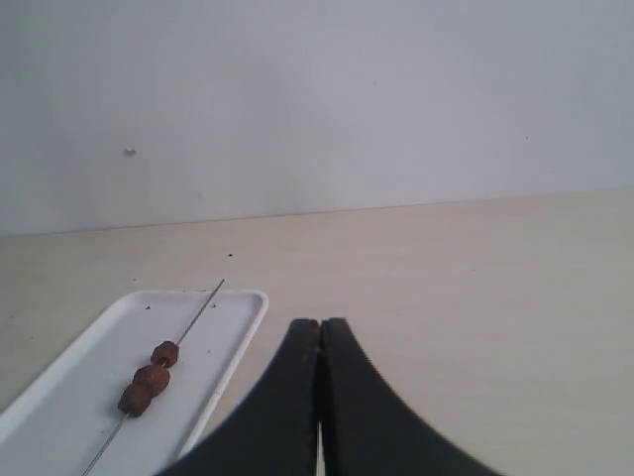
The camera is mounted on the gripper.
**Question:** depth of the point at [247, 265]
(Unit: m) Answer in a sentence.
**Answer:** The z-distance from the camera to the point at [247, 265] is 0.632m.

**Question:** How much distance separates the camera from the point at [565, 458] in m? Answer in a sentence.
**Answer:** The point at [565, 458] appears at a camera distance of 0.313m.

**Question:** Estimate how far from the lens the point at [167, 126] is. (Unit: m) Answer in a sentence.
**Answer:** Looking through the camera, the point at [167, 126] is about 0.719m away.

